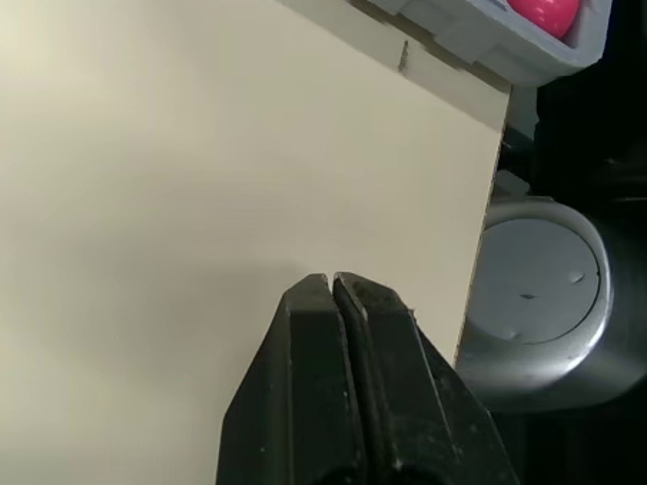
[request] checking depth order, the spot at (427, 251) or the spot at (93, 155) nearer the camera?
[reply] the spot at (93, 155)
[request] Depth to the spot at (601, 338), please.
[reply] 25.1 cm
[request] Let me know the depth of the spot at (357, 385).
[reply] 6.7 cm
[request] Please tell me the depth of the spot at (265, 53) as seen from the camera.
[reply] 12.8 cm
[request] Next, the distance between the spot at (601, 338) and the spot at (252, 142).
[reply] 19.7 cm
[request] The spot at (252, 142) is it farther from camera than the spot at (470, 186)? Return a boolean.
[reply] false
[request] Can you measure the spot at (427, 251) to the spot at (357, 385)?
[reply] 7.8 cm
[request] Find the real distance, not the image one, between the spot at (265, 53) and the spot at (470, 186).
[reply] 6.4 cm
